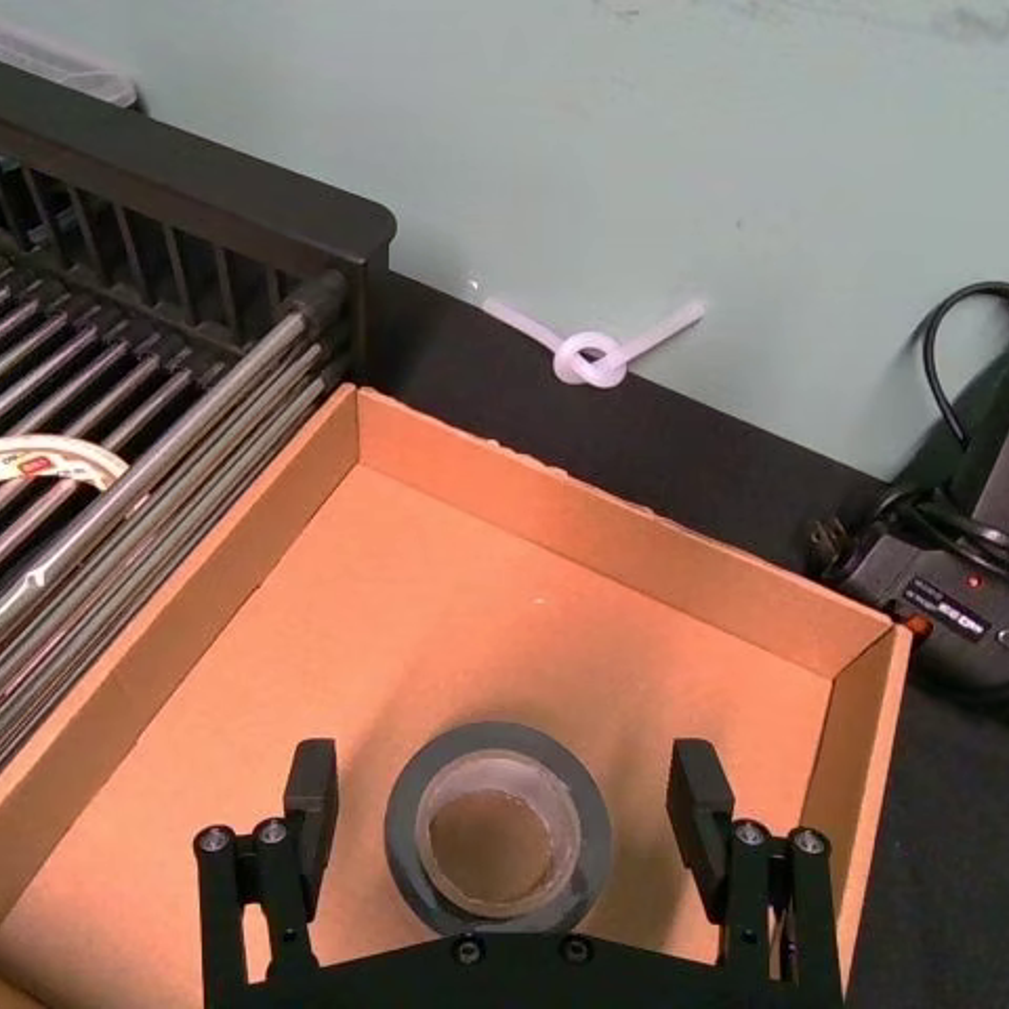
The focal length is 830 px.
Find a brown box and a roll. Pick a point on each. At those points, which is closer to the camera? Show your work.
Brown box: pixel (413, 583), depth ≈ 28.7 cm
Roll: pixel (497, 814), depth ≈ 24.2 cm
Comparison: 24.2 < 28.7
Answer: roll
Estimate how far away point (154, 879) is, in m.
0.22
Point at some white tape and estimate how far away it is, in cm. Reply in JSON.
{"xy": [24, 457], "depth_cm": 28.5}
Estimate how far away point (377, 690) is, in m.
0.26
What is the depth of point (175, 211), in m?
0.28
